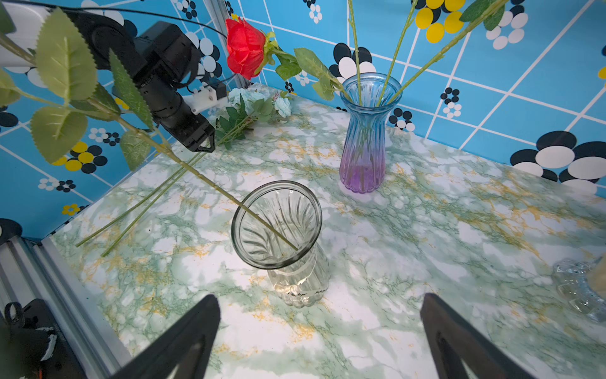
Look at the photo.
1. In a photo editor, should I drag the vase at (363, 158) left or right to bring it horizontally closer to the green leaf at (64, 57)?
Left.
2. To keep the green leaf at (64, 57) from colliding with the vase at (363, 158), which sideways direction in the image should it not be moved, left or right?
Right.
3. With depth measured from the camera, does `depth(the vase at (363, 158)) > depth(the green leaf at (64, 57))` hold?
Yes.
